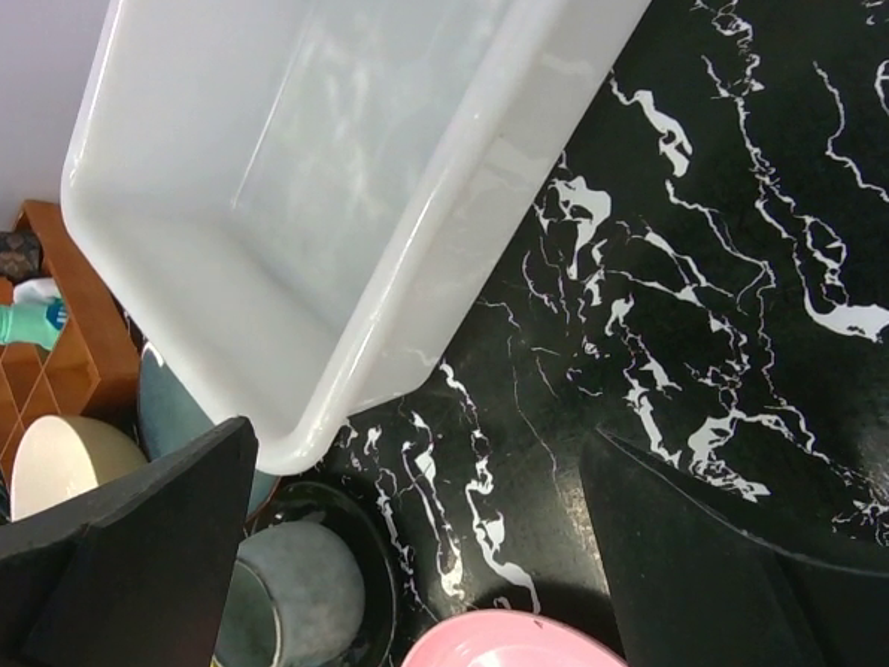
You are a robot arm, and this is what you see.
Is the grey ceramic mug @ [294, 608] neither left of the centre nor in the exact middle of the photo?
Answer: No
Would pushing the grey ceramic mug @ [294, 608] toward the gripper mean moving it rightward in the camera's view?
Answer: Yes
